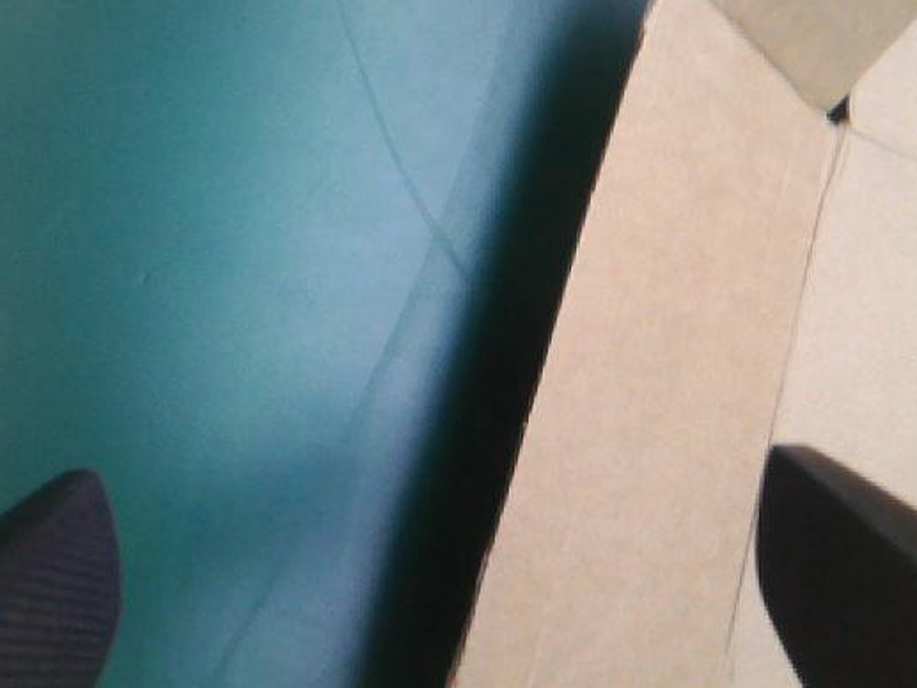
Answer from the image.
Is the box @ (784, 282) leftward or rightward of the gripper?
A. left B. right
B.
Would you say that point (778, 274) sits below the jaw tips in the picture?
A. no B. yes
A.
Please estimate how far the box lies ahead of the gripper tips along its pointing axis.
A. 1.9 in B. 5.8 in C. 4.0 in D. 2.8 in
B.
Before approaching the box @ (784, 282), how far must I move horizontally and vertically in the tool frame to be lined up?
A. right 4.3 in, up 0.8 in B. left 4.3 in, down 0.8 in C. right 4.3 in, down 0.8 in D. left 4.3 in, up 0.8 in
C.
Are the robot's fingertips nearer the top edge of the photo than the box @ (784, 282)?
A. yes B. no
B.
